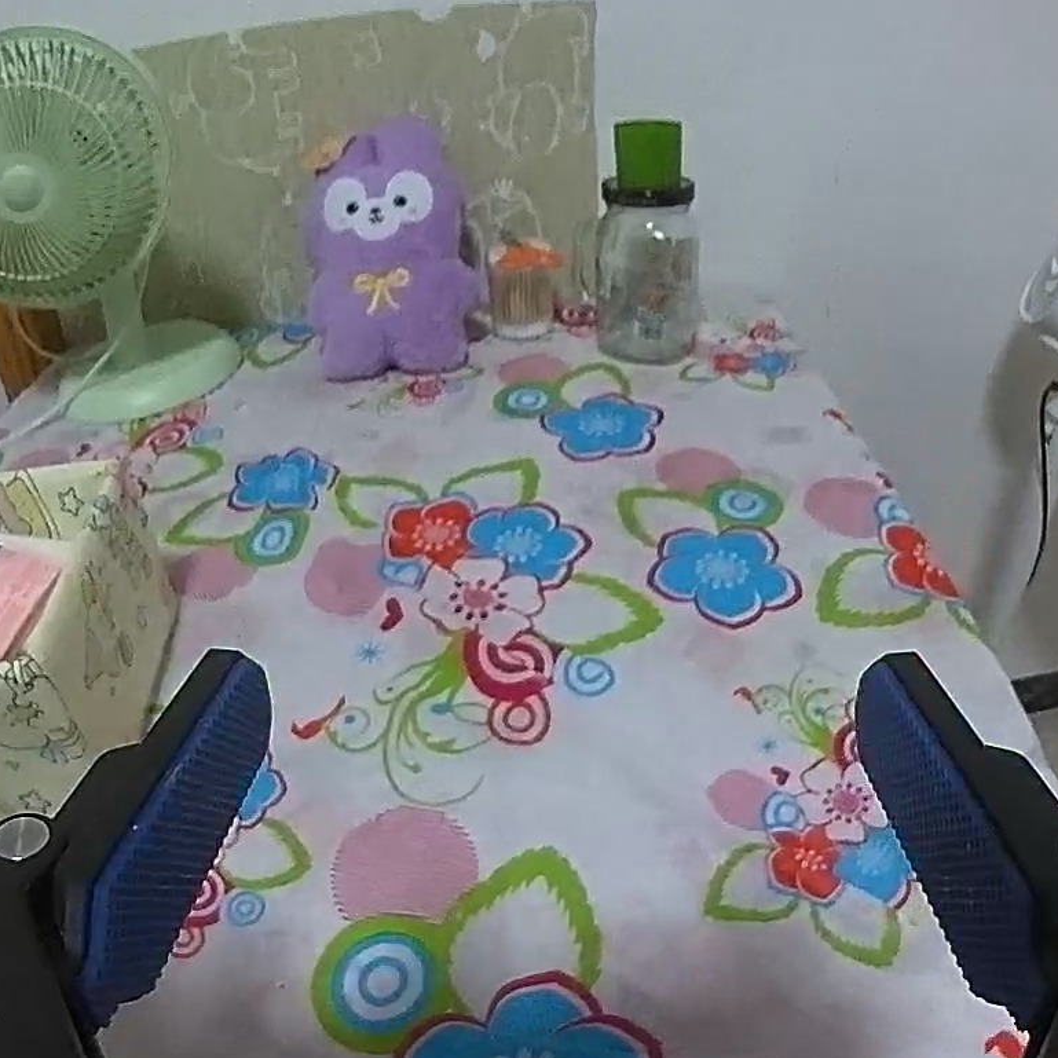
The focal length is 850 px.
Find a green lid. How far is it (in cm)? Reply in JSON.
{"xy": [648, 156], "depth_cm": 61.0}
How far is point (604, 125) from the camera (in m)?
0.729
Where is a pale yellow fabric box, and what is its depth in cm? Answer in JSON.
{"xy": [94, 581], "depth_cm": 32.1}
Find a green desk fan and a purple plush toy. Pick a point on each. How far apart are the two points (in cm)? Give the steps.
Green desk fan: at (46, 196), depth ≈ 49.9 cm
Purple plush toy: at (385, 257), depth ≈ 65.3 cm
Gap in the image plane ≈ 22.4 cm
Depth gap = 65.3 − 49.9 = 15.4 cm
Total distance = √(gap in the image plane² + depth gap²) = √(22.4² + 15.4²) = 27.2 cm
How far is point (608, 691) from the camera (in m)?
0.376
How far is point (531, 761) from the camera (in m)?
0.342
